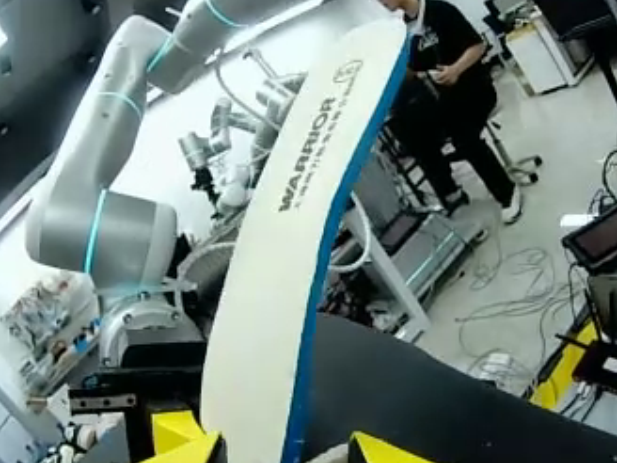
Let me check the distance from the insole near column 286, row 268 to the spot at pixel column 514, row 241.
about 1.85 m
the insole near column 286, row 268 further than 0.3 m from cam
nope
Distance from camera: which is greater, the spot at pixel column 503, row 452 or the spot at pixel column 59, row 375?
the spot at pixel column 59, row 375
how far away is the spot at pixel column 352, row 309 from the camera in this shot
about 1.93 m
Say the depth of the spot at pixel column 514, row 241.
about 1.69 m
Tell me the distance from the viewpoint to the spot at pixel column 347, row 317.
about 1.91 m
